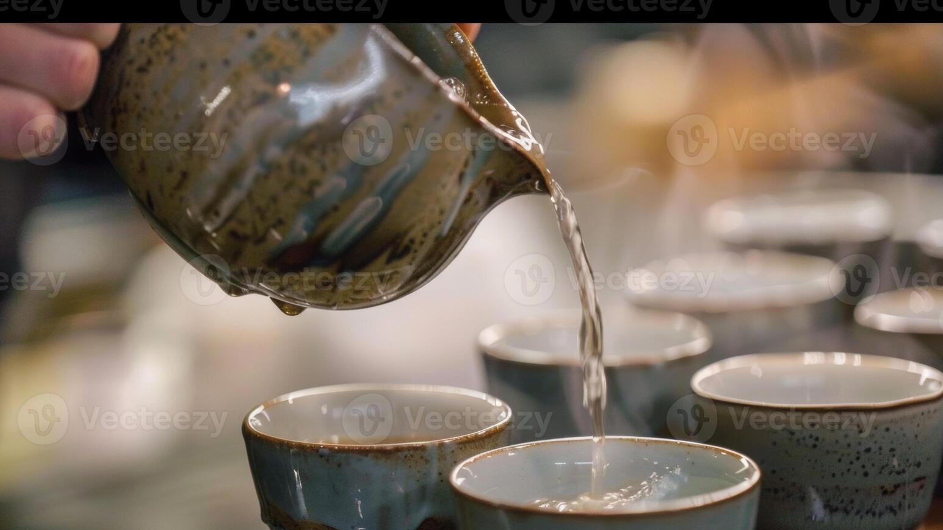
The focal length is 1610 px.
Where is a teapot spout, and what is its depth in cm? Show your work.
Position in the image: (482, 105)
Edges: (422, 24), (544, 192)
Apparent span = sqrt((544 - 422)**2 + (192 - 24)**2) = 208 px
True span ~ 5.6 cm
Depth = focal length * true span / apparent span = 1610 * 5.6 / 208 = 43.3 cm
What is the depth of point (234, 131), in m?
0.370
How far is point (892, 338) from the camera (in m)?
0.540
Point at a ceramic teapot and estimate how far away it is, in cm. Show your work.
Position in the image: (311, 152)
Edges: (80, 123), (548, 180)
Apparent span = sqrt((548 - 80)**2 + (180 - 123)**2) = 471 px
True span ~ 11.0 cm
Depth = focal length * true span / apparent span = 1610 * 11.0 / 471 = 37.6 cm
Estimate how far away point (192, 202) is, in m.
0.381
